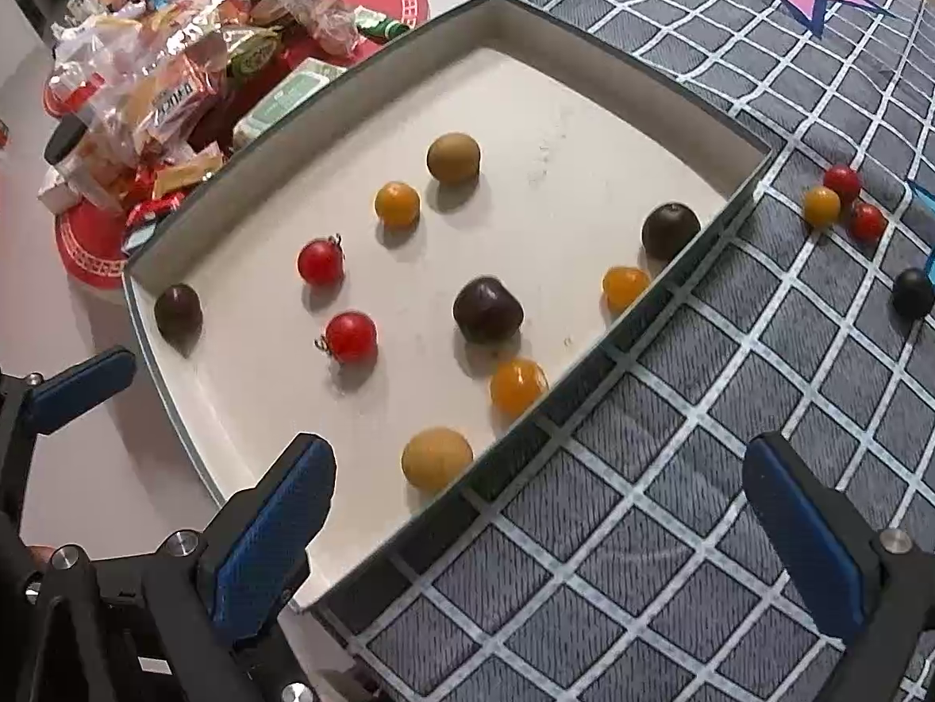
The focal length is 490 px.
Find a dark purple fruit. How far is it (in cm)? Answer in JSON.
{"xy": [485, 310], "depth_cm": 19.5}
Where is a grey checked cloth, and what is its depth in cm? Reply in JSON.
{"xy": [590, 615], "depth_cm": 16.6}
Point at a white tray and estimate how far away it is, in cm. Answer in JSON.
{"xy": [586, 138], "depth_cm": 25.6}
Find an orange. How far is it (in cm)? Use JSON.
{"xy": [626, 282], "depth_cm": 20.5}
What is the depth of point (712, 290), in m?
0.22
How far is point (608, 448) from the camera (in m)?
0.19
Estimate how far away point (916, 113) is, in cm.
26.9
